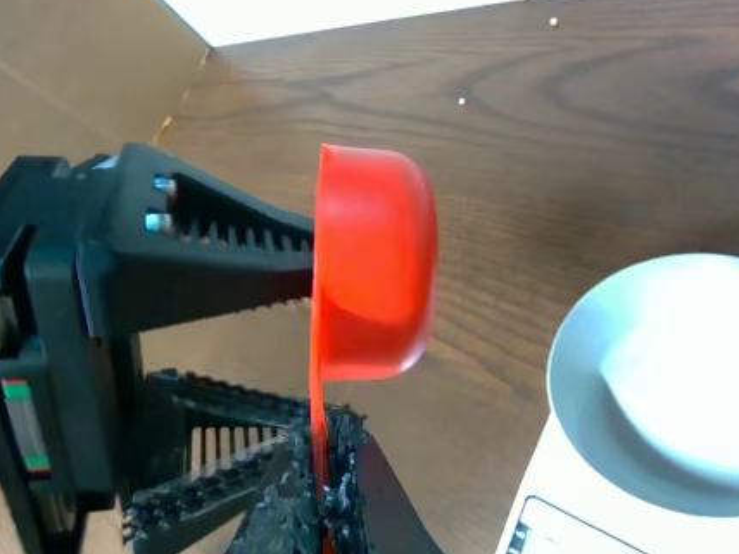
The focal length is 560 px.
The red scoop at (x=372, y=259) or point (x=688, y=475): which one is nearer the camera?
the red scoop at (x=372, y=259)
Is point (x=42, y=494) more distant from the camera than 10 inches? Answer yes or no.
no
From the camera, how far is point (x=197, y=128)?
80.0 centimeters
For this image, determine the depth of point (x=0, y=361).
10.6 centimeters
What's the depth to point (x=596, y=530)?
30.7 centimeters
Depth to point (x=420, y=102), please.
55.9 centimeters
